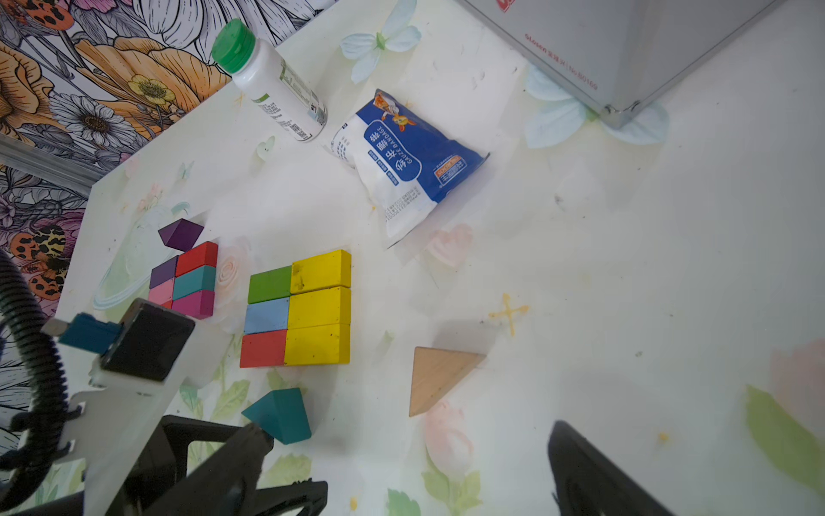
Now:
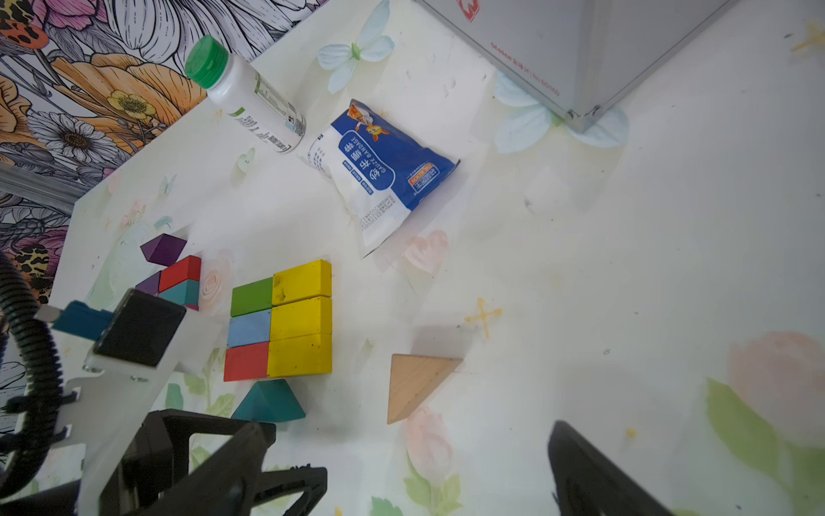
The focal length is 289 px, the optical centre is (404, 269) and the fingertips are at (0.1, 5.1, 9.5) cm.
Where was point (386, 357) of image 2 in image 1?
[408, 349]
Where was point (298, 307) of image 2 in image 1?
[317, 297]
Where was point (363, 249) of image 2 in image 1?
[386, 241]
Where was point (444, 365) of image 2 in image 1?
[468, 360]
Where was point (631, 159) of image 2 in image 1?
[670, 157]
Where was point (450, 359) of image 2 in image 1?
[475, 354]
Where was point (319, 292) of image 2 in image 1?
[339, 282]
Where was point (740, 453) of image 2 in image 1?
[780, 463]
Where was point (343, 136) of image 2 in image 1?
[368, 126]
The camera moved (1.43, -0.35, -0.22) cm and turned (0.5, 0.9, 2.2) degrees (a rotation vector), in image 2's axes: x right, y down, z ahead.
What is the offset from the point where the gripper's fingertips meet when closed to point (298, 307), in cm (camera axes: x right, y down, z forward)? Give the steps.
Same point in image 1: (317, 297)
Lens distortion: small
With the camera's turn undone = (317, 297) rotated by (-0.5, -0.9, -2.2) degrees = (313, 303)
Shift in x = 313 - 298 = 15 px
Pixels from centre = 313 - 404 = -91 px
Depth = (focal length * move right - pixels from centre * move ahead) / shift = (289 * 1.43 - (-91) * (-0.22)) / 15 = (413.27 - 20.02) / 15 = 393.25 / 15 = 26.2 cm
Right of the camera: about -9.6 cm
Down from the camera: about 3.2 cm
Offset = (right, down, depth) - fingertips = (-9.6, 3.2, 26.2) - (0.1, 5.1, 9.5) = (-9.7, -1.9, 16.7) cm
Is that point where the fingertips would close? no
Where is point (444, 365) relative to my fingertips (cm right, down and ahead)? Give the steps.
Same point in image 1: (468, 360)
Lens distortion: small
With the camera's turn undone = (468, 360) rotated by (-0.5, -0.9, -2.2) degrees = (467, 360)
Shift in x = 467 - 444 = 23 px
Pixels from centre = 467 - 404 = 63 px
Depth = (focal length * move right - pixels from centre * move ahead) / shift = (289 * 1.43 - 63 * (-0.22)) / 23 = (413.27 - (-13.86)) / 23 = 427.13 / 23 = 18.6 cm
Right of the camera: about 2.6 cm
Down from the camera: about 5.8 cm
Offset = (right, down, depth) - fingertips = (2.6, 5.8, 18.6) - (0.1, 5.1, 9.5) = (2.5, 0.7, 9.1) cm
Is that point where the fingertips would close? no
